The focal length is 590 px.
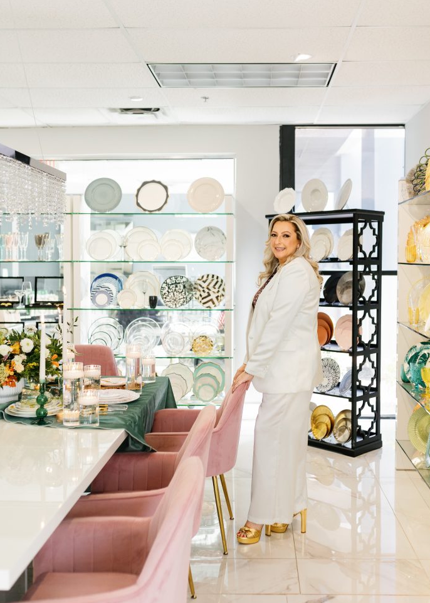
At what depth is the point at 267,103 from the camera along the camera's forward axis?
15.8 feet

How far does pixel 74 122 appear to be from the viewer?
547 cm

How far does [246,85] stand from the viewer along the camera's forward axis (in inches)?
172

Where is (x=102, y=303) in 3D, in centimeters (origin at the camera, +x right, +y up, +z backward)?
(-96, -2, -509)

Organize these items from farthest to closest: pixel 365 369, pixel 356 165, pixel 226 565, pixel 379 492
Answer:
pixel 356 165 → pixel 365 369 → pixel 379 492 → pixel 226 565

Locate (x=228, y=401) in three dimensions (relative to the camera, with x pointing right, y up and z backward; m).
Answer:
(0.07, -0.49, -2.95)

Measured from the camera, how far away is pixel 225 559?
2858mm

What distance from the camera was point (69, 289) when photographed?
17.2ft

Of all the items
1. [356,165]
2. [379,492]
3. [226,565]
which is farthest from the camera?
[356,165]

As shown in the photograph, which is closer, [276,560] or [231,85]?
[276,560]

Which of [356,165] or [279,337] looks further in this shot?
[356,165]

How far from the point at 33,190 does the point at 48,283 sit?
2.08 m

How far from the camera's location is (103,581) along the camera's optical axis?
1.71 meters

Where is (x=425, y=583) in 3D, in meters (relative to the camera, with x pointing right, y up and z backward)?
(0.93, -1.24, -2.62)

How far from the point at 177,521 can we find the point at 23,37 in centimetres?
316

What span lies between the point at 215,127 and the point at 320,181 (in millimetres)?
1287

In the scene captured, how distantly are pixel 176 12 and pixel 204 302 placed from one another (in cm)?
244

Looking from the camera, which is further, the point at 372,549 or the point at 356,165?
the point at 356,165

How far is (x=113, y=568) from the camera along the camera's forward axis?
1809 mm

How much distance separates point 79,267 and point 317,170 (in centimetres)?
241

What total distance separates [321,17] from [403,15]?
0.43m

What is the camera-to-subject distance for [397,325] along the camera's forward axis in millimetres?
4107

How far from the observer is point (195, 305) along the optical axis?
505 centimetres
